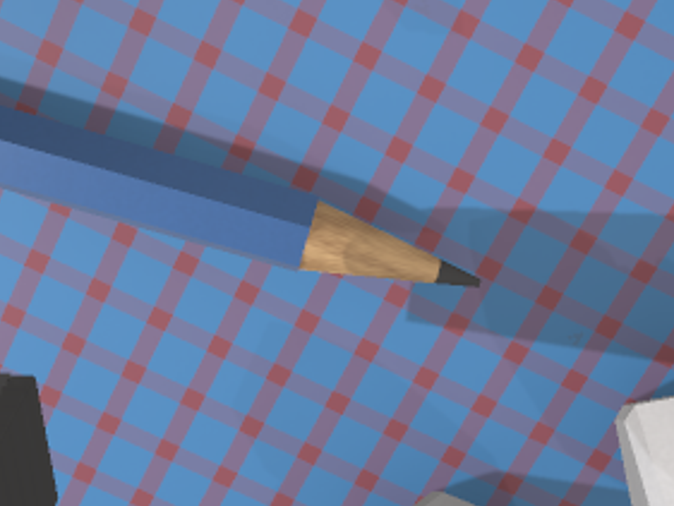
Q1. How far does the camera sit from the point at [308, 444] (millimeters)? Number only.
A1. 139

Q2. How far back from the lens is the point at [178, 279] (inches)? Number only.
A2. 5.2

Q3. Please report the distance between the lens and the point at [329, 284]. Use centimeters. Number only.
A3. 13.0

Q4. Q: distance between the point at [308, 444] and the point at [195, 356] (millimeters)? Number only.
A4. 20

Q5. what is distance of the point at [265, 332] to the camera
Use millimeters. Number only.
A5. 133

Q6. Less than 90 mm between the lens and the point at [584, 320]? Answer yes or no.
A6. No.

